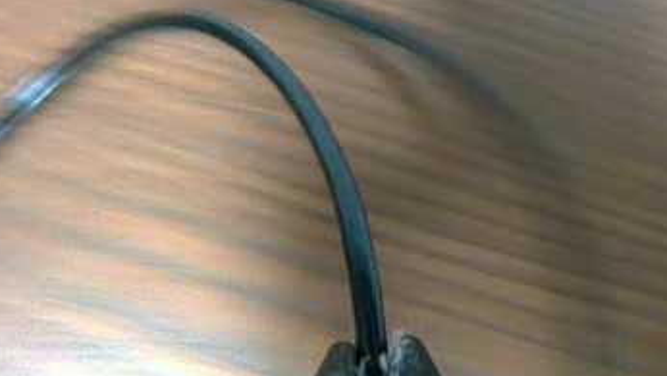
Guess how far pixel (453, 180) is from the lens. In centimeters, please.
Its depth is about 17.6 cm.
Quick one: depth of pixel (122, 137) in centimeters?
About 17.2 cm from the camera.
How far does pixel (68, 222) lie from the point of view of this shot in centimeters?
16.8 cm or so.
